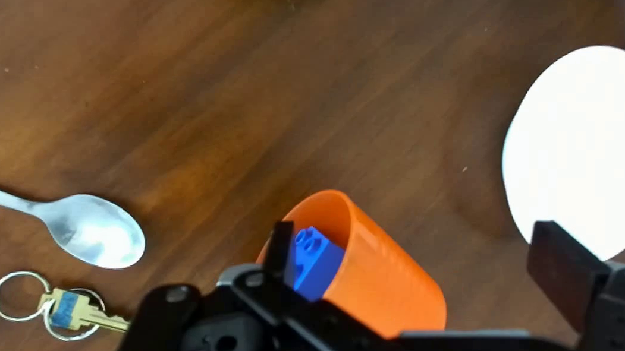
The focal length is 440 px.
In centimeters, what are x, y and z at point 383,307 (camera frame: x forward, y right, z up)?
(18.7, 3.1, -5.8)

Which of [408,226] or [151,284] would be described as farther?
[408,226]

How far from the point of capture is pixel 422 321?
7.98 inches

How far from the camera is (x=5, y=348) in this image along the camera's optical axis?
21.1 cm

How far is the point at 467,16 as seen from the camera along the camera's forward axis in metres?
0.26

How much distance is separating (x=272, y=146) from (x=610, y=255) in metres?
0.23

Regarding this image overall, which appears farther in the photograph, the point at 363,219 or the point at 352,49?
the point at 352,49

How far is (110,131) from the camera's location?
214 mm

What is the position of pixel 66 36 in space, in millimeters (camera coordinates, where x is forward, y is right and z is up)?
(204, -111, 63)

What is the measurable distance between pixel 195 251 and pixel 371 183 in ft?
0.35

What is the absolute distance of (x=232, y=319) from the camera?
11.2 centimetres

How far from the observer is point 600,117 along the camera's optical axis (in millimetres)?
278

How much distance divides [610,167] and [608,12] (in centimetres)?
10.7

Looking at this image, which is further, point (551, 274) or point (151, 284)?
point (151, 284)

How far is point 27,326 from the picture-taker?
0.698 ft

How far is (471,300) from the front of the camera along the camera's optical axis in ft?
0.95
